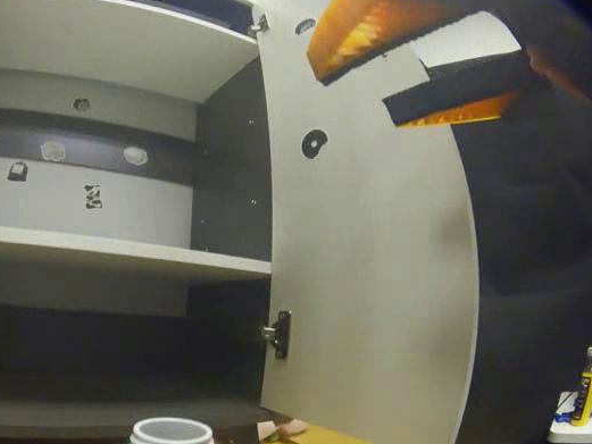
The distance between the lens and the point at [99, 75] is 608 millimeters.
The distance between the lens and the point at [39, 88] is 535 millimeters.
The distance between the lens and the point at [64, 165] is 538 millimeters.
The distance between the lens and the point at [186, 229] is 678 millimeters.
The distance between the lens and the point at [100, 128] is 603 millimeters.
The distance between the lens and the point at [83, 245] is 293 millimeters.
